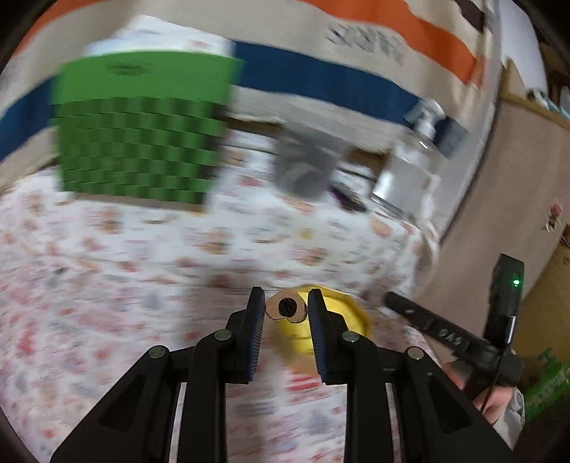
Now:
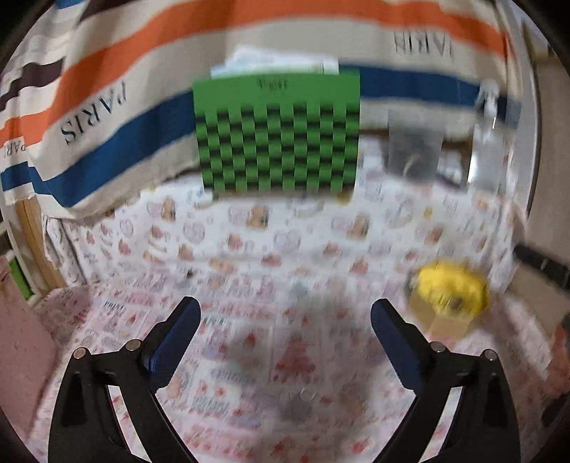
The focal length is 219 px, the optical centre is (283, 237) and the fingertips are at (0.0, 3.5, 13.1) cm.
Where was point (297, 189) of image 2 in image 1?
[142, 196]
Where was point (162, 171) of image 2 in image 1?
[36, 158]
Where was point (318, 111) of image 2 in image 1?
[169, 106]
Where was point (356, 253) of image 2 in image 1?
[213, 267]
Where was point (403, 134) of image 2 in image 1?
[295, 137]
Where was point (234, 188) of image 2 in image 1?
[82, 188]
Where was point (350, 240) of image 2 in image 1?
[207, 255]
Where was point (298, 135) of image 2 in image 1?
[144, 134]
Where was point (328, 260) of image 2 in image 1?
[184, 272]
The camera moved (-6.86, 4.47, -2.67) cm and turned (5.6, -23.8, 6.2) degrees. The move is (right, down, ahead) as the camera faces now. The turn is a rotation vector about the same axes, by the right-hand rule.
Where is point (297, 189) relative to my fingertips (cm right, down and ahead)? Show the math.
Match in image 1: (142, 196)
Lens distortion: too large to triangulate
Depth: about 23.6 cm
Right of the camera = (x - centre x) * depth / focal length = (297 - 283) * 23.6 / 219 = 1.5 cm
Down from the camera = (y - centre y) * depth / focal length = (189 - 237) * 23.6 / 219 = -5.2 cm
Offset = (right, down, depth) - fingertips = (1.5, -5.2, 23.6) - (0.0, 3.5, 13.1) = (1.5, -8.7, 10.5) cm
Would the fingertips close on that exact spot? no
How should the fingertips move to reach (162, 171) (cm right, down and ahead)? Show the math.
Match in image 1: (36, 158)
Lens distortion: too large to triangulate
Depth: about 27.1 cm
Right of the camera: about -17.5 cm
Down from the camera: about -9.6 cm
Offset = (right, down, depth) - fingertips = (-17.5, -9.6, 27.1) - (0.0, 3.5, 13.1) = (-17.5, -13.1, 14.0) cm
Would the fingertips close on that exact spot? no
